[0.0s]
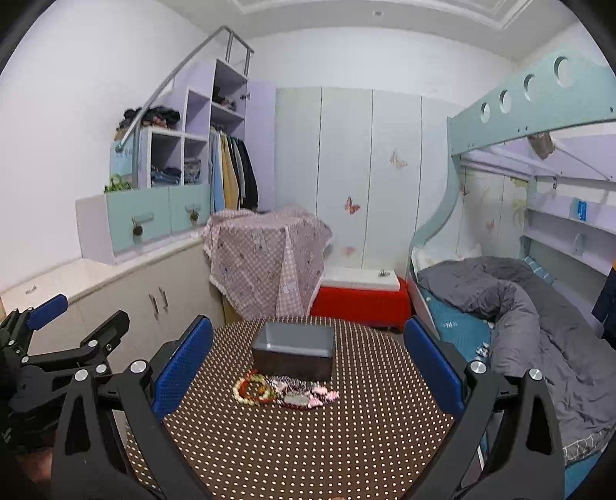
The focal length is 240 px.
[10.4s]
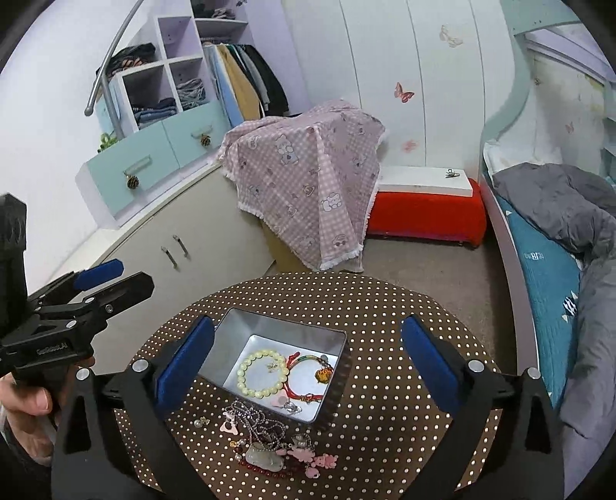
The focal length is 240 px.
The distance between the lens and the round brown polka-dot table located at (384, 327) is twenty-seven centimetres.
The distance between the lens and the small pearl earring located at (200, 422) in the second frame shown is twenty-one centimetres.
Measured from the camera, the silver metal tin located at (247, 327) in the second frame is twenty-nine centimetres away.
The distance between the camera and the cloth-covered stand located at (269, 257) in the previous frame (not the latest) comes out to one hundred twenty-one centimetres.
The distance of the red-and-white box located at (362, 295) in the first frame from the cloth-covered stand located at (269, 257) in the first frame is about seventy-three centimetres.
